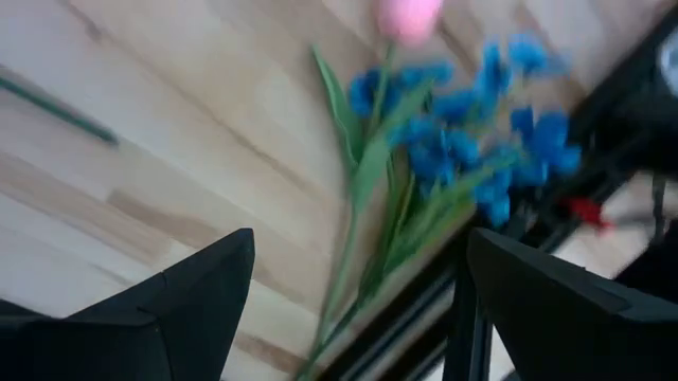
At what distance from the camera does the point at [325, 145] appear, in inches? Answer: 8.9in.
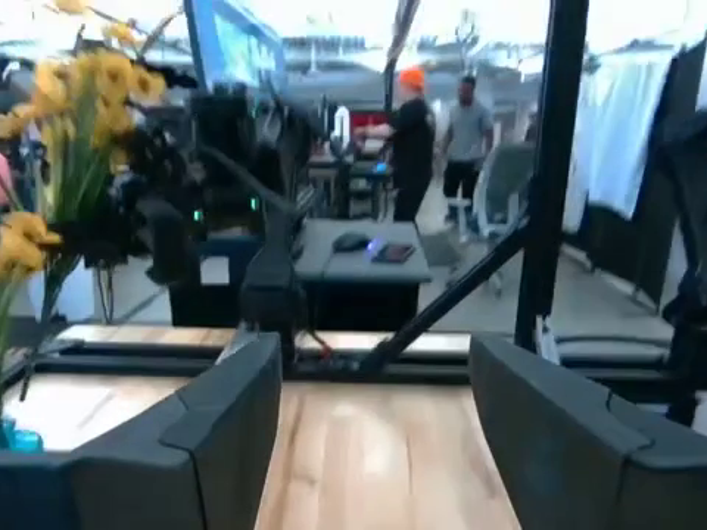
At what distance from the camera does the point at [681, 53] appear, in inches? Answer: 121.1in.
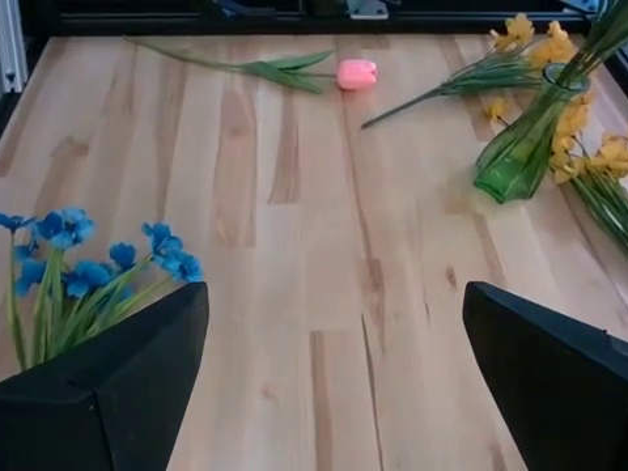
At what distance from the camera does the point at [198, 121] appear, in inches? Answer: 18.4in.
